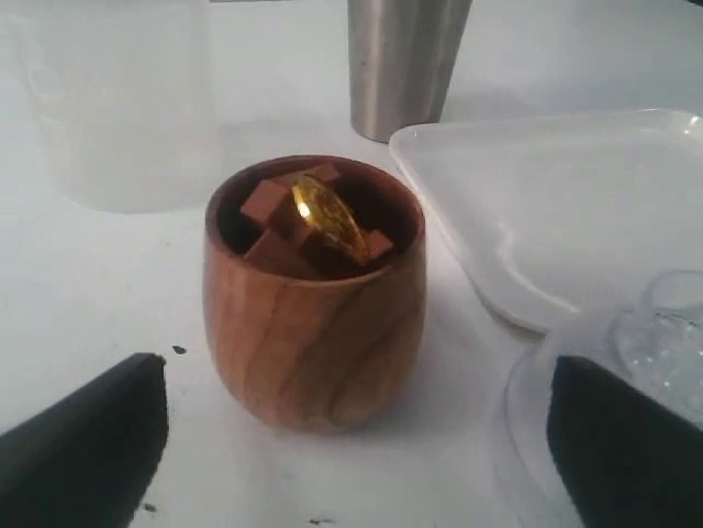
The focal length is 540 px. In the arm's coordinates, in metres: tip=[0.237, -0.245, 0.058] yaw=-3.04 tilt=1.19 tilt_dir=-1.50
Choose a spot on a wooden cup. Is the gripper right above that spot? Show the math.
Wooden cup: pixel (315, 354)
Spot straight below the gripper: (333, 516)
Error right in the image: about -0.009 m
Error up in the image: about 0.022 m
Image right, in the arm's axes = (cos(yaw), sin(yaw)) = (cos(-3.04), sin(-3.04)) = (-0.995, -0.101)
Image up, in the arm's axes = (-sin(yaw), cos(yaw)) = (0.101, -0.995)
Move = error right * image right + error up * image up = -0.009 * (-0.995, -0.101) + 0.022 * (0.101, -0.995) = (0.011, -0.021) m
Target = tip + move = (0.237, -0.245) + (0.011, -0.021) = (0.248, -0.266) m
Distance to move = sqrt(0.011^2 + (-0.021)^2) = 0.024 m
Lined up (within 0.02 m)? 0.024 >= 0.02, so no
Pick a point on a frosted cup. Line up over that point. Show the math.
Frosted cup: pixel (115, 72)
Spot straight below the gripper: (333, 516)
Error right in the image: about -0.106 m
Error up in the image: about 0.162 m
Image right, in the arm's axes = (cos(yaw), sin(yaw)) = (cos(-3.04), sin(-3.04)) = (-0.995, -0.101)
Image up, in the arm's axes = (-sin(yaw), cos(yaw)) = (0.101, -0.995)
Move = error right * image right + error up * image up = -0.106 * (-0.995, -0.101) + 0.162 * (0.101, -0.995) = (0.122, -0.150) m
Target = tip + move = (0.237, -0.245) + (0.122, -0.150) = (0.359, -0.395) m
Distance to move = sqrt(0.122^2 + (-0.150)^2) = 0.193 m
Lined up before the move (within 0.02 m)? 0.193 >= 0.02, so no
